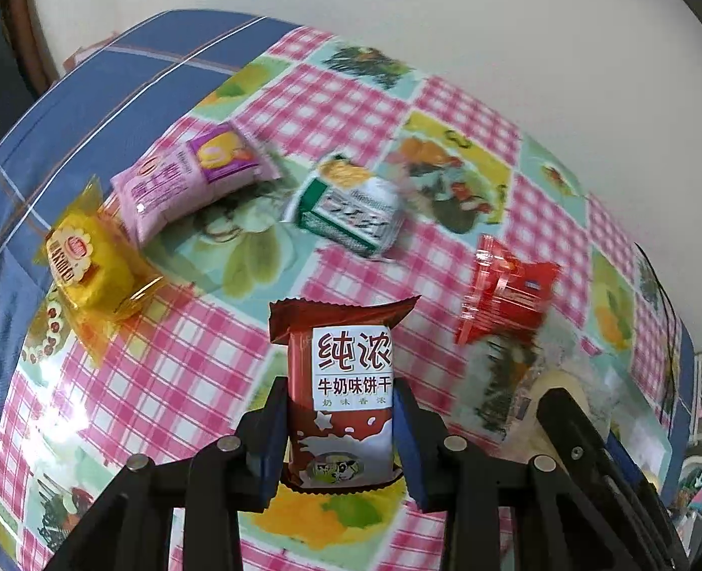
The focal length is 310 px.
- the spot at pixel (313,384) or the spot at pixel (373,137) nearer camera: the spot at pixel (313,384)
- the spot at pixel (333,274) or the spot at pixel (96,362) nearer camera: the spot at pixel (96,362)
- the spot at pixel (223,362) or the spot at pixel (439,123) nearer camera: the spot at pixel (223,362)
- the spot at pixel (387,560) z-depth: 14.1 centimeters
